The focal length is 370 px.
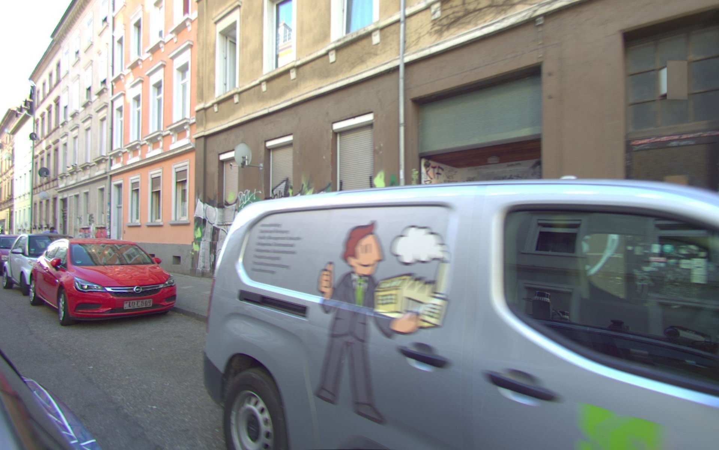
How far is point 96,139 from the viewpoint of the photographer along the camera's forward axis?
19.7m

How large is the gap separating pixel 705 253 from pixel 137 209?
18.6 m

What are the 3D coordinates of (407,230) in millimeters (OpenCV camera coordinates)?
(244, 32, 1702)

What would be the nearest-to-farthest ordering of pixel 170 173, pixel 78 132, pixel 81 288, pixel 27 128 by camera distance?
pixel 81 288 → pixel 170 173 → pixel 78 132 → pixel 27 128

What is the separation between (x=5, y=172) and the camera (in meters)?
45.3

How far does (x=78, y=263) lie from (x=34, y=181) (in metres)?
32.2

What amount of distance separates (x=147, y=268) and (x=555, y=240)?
7.55 metres

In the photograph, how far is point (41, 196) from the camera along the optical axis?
26890mm

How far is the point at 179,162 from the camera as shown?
13.0 m

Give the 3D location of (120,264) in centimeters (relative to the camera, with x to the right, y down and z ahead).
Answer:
(-437, 75, 700)

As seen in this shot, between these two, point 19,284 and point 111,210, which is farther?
point 111,210

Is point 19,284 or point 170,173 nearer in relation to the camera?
point 19,284

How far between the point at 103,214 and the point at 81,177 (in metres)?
4.34

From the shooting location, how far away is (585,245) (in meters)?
1.29

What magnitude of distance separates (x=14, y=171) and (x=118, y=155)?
3348 centimetres

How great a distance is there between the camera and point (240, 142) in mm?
9432

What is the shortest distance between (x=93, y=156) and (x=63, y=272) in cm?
1676

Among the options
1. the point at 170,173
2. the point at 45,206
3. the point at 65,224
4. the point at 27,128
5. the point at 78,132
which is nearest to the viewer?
the point at 170,173

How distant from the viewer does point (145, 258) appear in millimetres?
7712

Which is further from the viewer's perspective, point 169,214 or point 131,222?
point 131,222

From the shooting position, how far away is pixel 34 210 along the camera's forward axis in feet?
103

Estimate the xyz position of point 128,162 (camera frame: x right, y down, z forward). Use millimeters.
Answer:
(-9722, -2559, 16128)

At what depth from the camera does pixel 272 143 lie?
31.2ft
